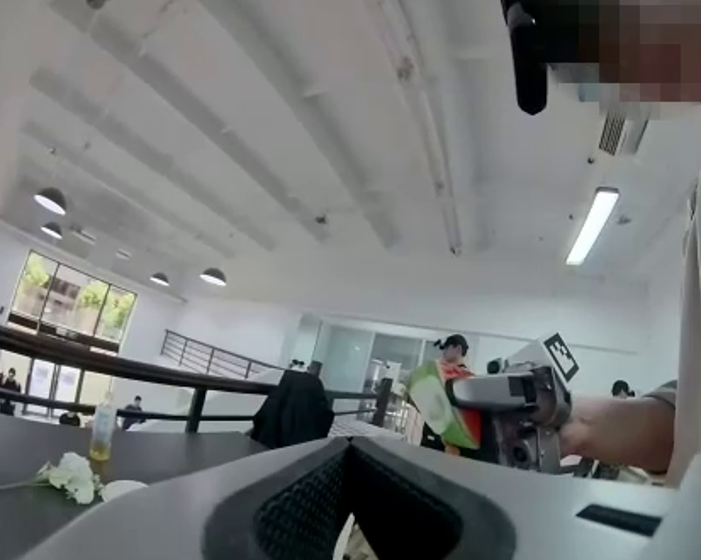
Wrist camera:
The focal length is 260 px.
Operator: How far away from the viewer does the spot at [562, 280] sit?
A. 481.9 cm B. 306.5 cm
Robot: B
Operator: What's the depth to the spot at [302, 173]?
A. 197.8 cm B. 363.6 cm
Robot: B
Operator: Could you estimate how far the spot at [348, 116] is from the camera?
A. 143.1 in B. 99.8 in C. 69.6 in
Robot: B
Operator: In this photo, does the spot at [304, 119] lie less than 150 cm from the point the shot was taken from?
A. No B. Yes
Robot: A
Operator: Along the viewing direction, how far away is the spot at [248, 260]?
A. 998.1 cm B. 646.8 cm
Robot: B
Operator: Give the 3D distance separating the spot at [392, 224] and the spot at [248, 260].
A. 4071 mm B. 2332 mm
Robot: A
